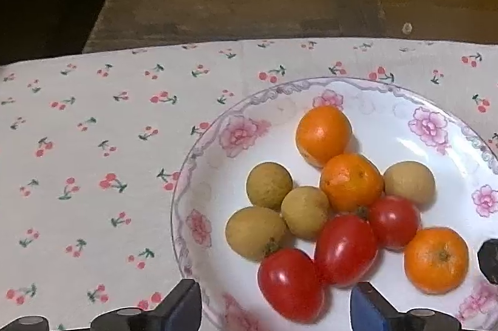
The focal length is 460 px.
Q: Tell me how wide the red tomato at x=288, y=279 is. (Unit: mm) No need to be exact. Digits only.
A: 27
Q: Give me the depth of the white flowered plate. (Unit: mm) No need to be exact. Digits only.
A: 279
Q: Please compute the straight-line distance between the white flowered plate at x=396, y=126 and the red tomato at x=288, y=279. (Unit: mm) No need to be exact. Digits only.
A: 129
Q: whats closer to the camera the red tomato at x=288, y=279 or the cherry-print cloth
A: red tomato
